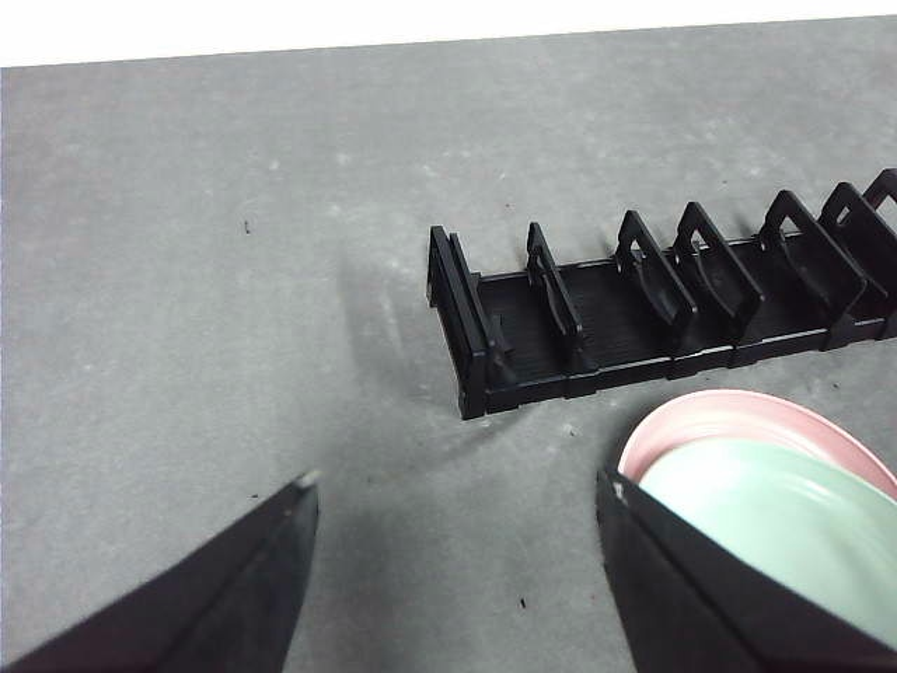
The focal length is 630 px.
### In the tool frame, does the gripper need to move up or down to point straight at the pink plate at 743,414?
Down.

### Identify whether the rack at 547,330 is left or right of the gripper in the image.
Right.

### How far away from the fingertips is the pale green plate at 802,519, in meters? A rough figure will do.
0.39 m.

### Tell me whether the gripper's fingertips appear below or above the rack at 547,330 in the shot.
Below.

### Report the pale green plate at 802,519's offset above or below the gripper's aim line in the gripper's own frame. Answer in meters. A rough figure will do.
0.19 m down.

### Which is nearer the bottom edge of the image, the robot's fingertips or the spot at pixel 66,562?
The spot at pixel 66,562.

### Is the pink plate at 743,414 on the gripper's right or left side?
Right.

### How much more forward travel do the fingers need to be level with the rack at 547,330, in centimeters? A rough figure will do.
36 cm.

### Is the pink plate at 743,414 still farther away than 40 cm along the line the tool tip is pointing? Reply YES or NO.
NO.

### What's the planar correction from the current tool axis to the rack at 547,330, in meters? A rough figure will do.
0.07 m right / 0.10 m down.

